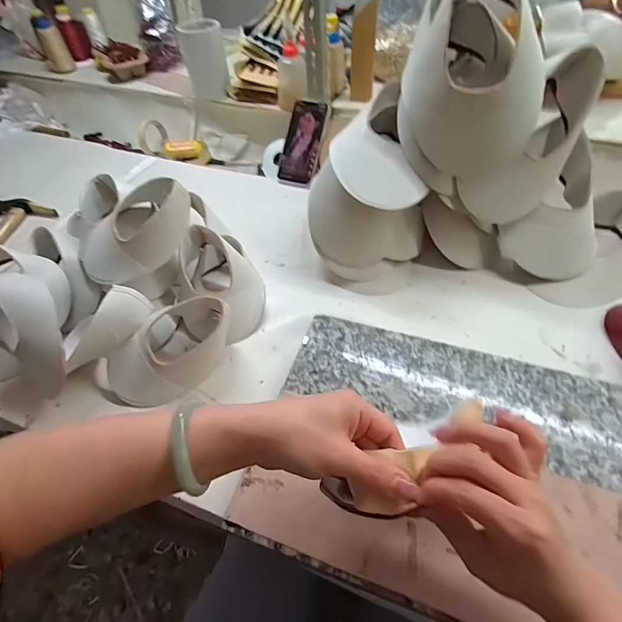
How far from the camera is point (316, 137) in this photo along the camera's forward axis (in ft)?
2.473

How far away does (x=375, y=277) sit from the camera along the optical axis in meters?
0.585

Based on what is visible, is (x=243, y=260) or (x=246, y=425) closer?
(x=246, y=425)

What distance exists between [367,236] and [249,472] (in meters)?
0.362

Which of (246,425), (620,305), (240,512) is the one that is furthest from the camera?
(620,305)

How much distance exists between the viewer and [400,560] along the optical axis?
1.096ft

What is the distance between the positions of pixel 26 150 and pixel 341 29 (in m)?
0.849

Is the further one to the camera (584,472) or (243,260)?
(243,260)

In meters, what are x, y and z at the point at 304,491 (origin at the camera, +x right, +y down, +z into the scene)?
(-0.007, 0.178, 0.375)

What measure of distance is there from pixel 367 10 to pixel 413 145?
35.7 centimetres

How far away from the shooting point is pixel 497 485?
249 millimetres

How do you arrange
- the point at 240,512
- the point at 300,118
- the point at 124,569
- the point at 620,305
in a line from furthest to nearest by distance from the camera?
1. the point at 124,569
2. the point at 300,118
3. the point at 620,305
4. the point at 240,512

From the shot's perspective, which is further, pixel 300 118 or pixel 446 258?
pixel 300 118

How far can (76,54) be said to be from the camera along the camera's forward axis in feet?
3.442

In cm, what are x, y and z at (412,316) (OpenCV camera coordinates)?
(14.7, 0.7, 55.2)

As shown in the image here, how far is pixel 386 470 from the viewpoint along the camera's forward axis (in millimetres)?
271

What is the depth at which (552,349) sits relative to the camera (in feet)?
1.663

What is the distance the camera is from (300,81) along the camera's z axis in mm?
794

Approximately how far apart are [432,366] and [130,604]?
0.988 metres

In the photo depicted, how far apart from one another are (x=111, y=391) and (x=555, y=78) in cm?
74.2

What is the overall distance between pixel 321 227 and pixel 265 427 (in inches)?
15.00

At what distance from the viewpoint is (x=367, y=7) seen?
2.225 ft

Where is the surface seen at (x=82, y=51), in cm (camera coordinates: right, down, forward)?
(-63.0, -71.8, 105.0)
